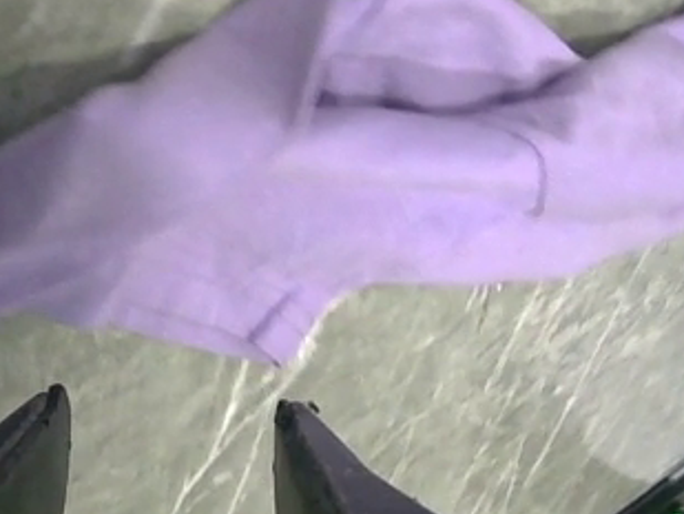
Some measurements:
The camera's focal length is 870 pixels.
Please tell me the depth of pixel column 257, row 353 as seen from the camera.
0.282 meters
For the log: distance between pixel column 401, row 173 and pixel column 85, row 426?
0.114 meters
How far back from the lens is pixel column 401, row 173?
0.239 meters
